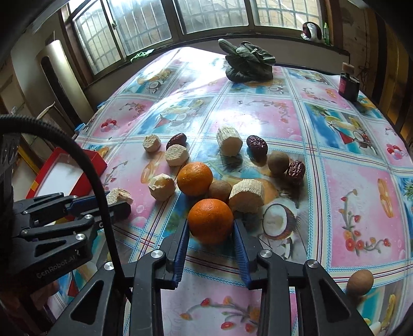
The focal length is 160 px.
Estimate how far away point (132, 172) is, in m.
0.20
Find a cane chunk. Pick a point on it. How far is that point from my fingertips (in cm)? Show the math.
Where the fingertips would meet: at (209, 227), depth ≈ 12.9 cm
Cane chunk: at (246, 194), depth ≈ 12.0 cm
Forward = object depth - fingertip depth = 12.0 - 12.9 = -0.9 cm
Right of the fingertips ≈ 2.9 cm
Down from the fingertips ≈ -2.8 cm
Distance = √(forward² + right² + down²) = √((-0.9)² + 2.9² + (-2.8)²) = 4.1 cm
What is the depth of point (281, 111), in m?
0.22
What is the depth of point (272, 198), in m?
0.14
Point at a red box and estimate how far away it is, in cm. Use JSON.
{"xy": [96, 157], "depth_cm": 19.8}
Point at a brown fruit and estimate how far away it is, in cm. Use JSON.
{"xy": [219, 190], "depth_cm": 13.3}
